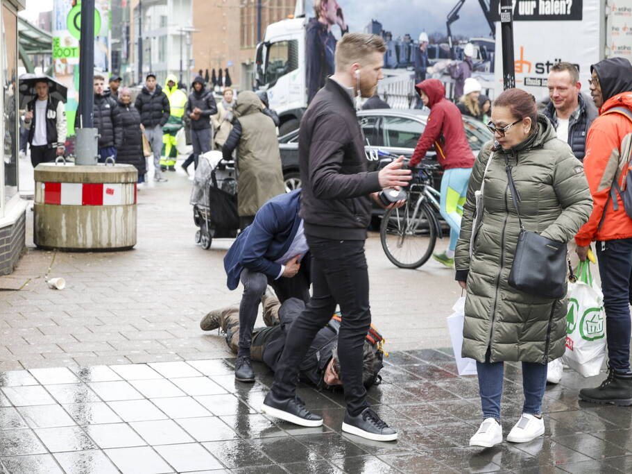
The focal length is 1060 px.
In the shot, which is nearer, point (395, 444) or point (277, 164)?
point (395, 444)

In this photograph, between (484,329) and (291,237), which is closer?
(484,329)

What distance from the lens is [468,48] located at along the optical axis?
18.7 metres

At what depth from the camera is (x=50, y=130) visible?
14299 mm

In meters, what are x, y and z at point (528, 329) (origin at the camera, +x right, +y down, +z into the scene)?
(0.97, 0.42, 4.81)

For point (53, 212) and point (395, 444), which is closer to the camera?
point (395, 444)

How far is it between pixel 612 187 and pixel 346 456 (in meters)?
2.04

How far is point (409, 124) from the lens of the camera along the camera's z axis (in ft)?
42.5

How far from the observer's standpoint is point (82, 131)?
1114cm

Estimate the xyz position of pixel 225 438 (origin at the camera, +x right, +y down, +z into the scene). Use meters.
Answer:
(-0.41, 0.92, 4.86)

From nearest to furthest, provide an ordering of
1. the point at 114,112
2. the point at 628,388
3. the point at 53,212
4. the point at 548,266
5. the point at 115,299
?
the point at 548,266 < the point at 628,388 < the point at 115,299 < the point at 53,212 < the point at 114,112

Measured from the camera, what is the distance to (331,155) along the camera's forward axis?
4710 mm

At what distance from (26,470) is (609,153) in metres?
3.22

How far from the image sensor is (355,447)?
188 inches

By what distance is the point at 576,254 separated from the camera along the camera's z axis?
5.66 m

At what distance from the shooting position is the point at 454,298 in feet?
29.1

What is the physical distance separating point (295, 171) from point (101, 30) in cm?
991

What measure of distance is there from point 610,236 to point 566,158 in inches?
33.8

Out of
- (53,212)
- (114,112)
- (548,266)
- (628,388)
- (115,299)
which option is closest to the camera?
(548,266)

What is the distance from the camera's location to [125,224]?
11.0m

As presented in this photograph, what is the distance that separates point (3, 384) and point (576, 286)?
10.2 feet

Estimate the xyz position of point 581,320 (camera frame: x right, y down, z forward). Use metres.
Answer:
(1.42, 0.45, 5.64)

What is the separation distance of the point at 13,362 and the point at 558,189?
3326 mm
